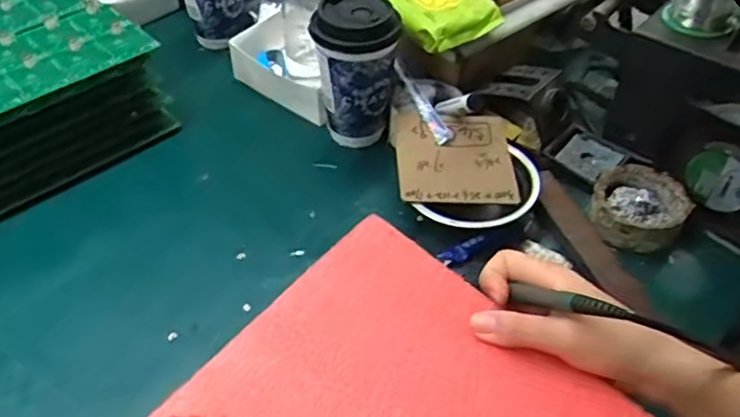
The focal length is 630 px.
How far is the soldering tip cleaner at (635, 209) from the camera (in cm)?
58.1
